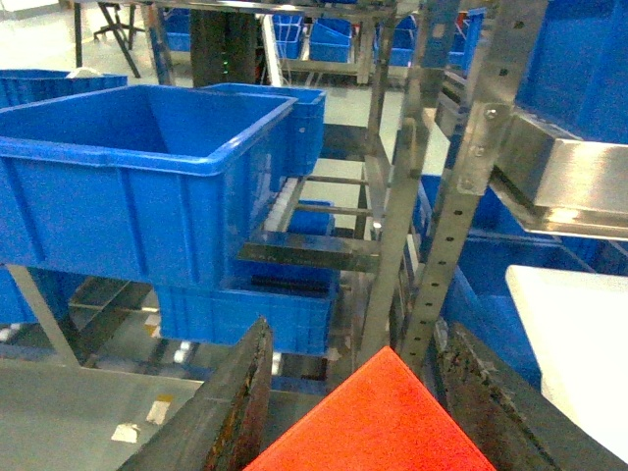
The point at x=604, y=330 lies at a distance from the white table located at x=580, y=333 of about 32 millimetres.
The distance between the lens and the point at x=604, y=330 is 433 millimetres.
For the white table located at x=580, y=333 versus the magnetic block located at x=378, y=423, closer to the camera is the magnetic block.
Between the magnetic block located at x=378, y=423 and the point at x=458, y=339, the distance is 31 millimetres.
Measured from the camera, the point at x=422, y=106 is 475 millimetres away.
